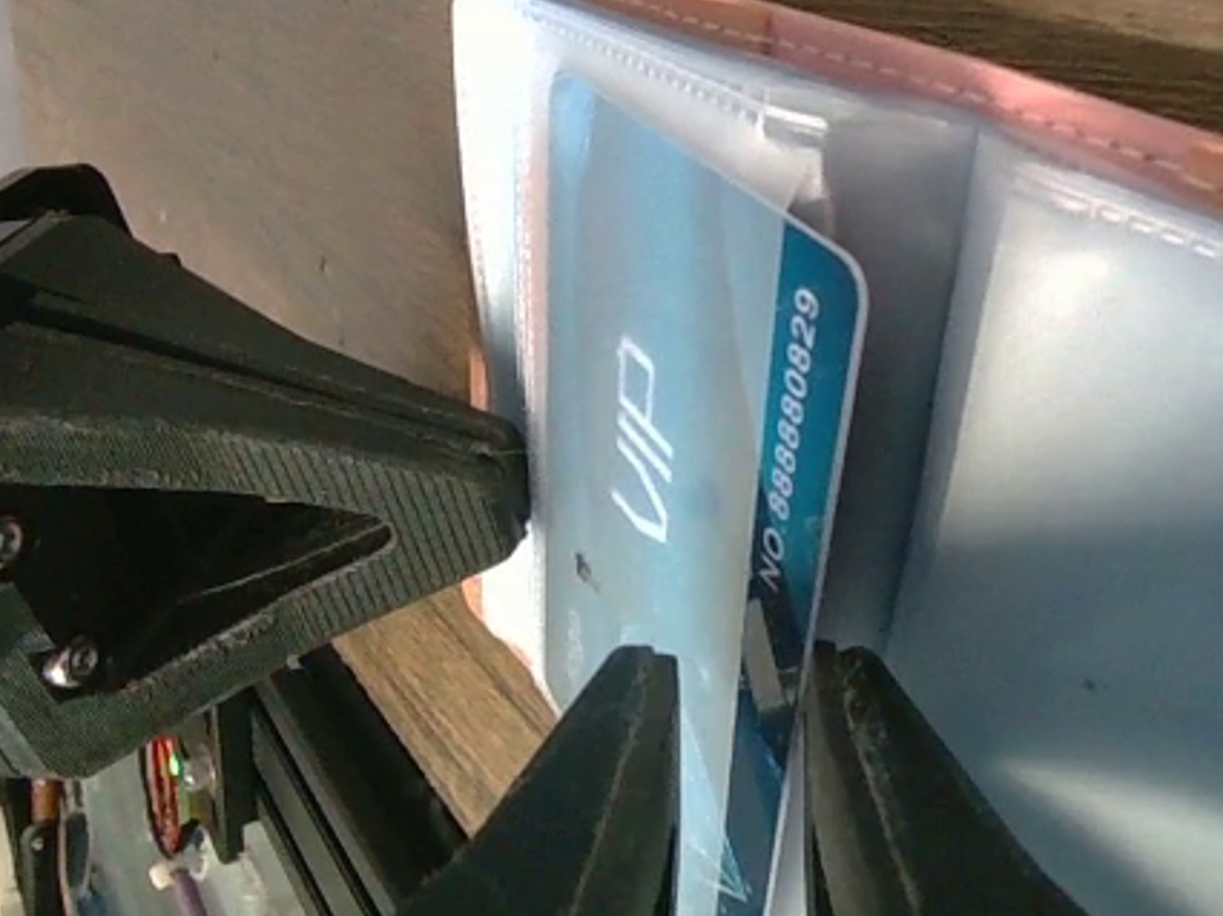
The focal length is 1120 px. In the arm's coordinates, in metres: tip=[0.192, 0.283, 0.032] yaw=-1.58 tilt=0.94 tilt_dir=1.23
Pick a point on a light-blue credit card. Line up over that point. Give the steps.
Light-blue credit card: pixel (670, 458)
Going straight down, the gripper lands at: (769, 703)
Offset right in the image ≈ -0.015 m
Offset up in the image ≈ 0.019 m
Image right, in the arm's axes = (cos(yaw), sin(yaw)) = (cos(-1.58), sin(-1.58)) = (-0.009, -1.000)
Image up, in the arm's axes = (-sin(yaw), cos(yaw)) = (1.000, -0.009)
Move = offset right × image right + offset up × image up = -0.015 × (-0.009, -1.000) + 0.019 × (1.000, -0.009) = (0.019, 0.015) m
New position = tip + move = (0.192, 0.283) + (0.019, 0.015) = (0.211, 0.298) m
Length of the move = √(0.019² + 0.015²) = 0.024 m
Lined up before moving (within 0.02 m)? 0.024 ≥ 0.02, so no
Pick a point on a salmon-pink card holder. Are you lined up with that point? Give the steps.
Salmon-pink card holder: pixel (1189, 153)
Going straight down, the gripper lands at: (769, 703)
Offset right in the image ≈ 0.027 m
Offset up in the image ≈ 0.047 m
Image right, in the arm's axes = (cos(yaw), sin(yaw)) = (cos(-1.58), sin(-1.58)) = (-0.009, -1.000)
Image up, in the arm's axes = (-sin(yaw), cos(yaw)) = (1.000, -0.009)
Move = offset right × image right + offset up × image up = 0.027 × (-0.009, -1.000) + 0.047 × (1.000, -0.009) = (0.047, -0.027) m
New position = tip + move = (0.192, 0.283) + (0.047, -0.027) = (0.239, 0.256) m
Length of the move = √(0.047² + (-0.027)²) = 0.054 m
Lined up (within 0.02 m)? 0.054 ≥ 0.02, so no
